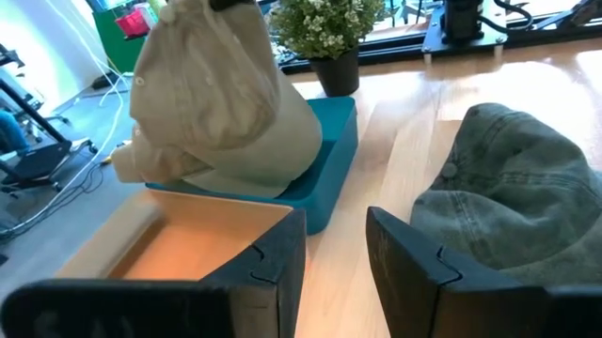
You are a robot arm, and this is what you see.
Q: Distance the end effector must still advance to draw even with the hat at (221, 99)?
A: 0.189 metres
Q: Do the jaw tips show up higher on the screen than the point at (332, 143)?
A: No
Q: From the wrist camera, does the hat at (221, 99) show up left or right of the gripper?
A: Left
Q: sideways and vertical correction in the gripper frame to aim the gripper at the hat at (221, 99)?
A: Left: 0.086 metres, then up: 0.024 metres
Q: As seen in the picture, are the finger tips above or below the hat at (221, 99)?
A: Below
